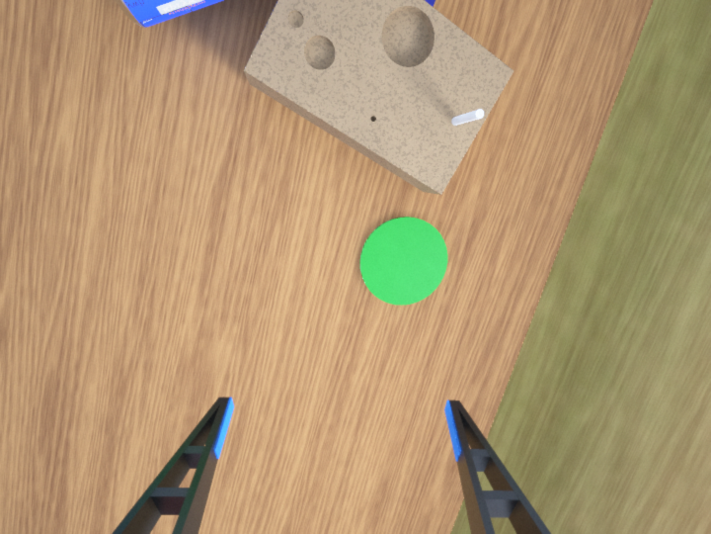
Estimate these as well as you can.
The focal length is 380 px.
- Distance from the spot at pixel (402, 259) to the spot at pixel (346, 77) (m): 0.164
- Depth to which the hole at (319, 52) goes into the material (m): 0.005
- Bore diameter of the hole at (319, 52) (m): 0.022
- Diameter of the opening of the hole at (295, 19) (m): 0.011
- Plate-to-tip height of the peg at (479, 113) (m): 0.040
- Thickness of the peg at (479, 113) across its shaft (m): 0.006
